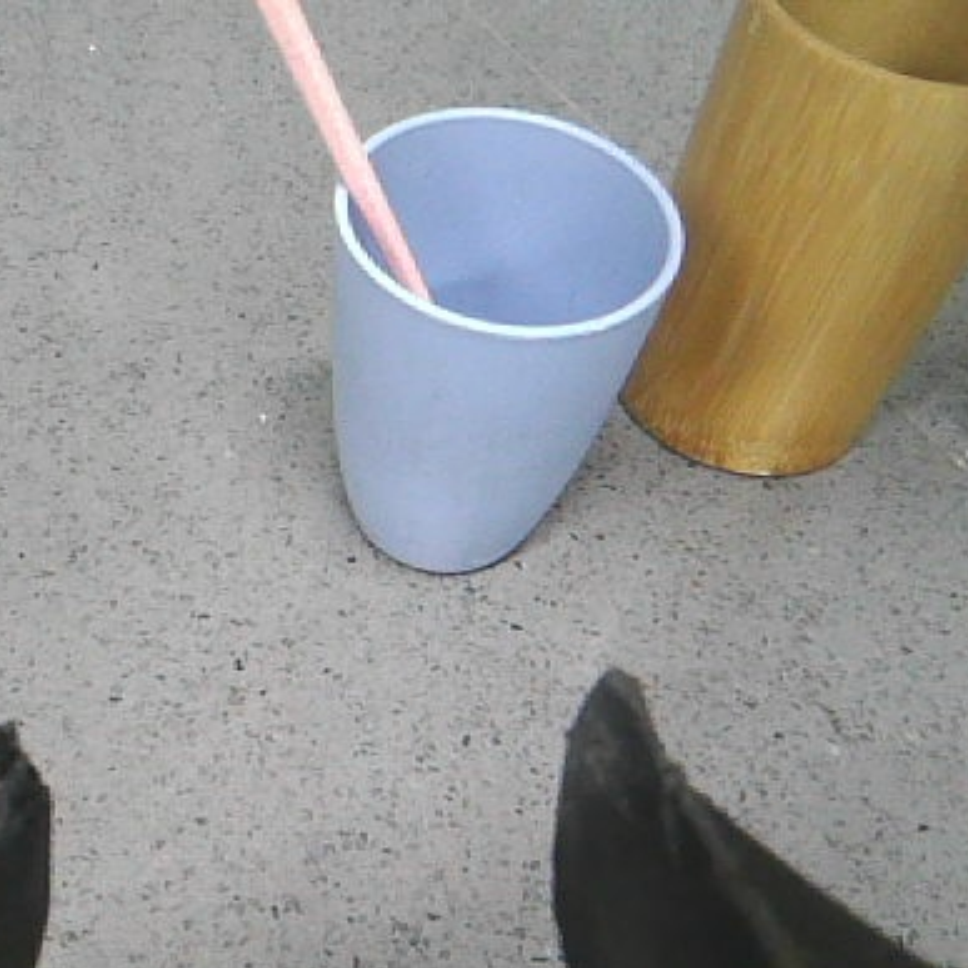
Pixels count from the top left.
From the image, the width of the blue cup near (x=473, y=398) is estimated at 0.073 meters.
The longest side of the blue cup near (x=473, y=398) is approximately 0.115 meters.
From the blue cup near (x=473, y=398) to the bamboo cup near (x=864, y=136) it is 0.112 meters.
Measured from the camera, the blue cup near (x=473, y=398) is 0.270 meters away.
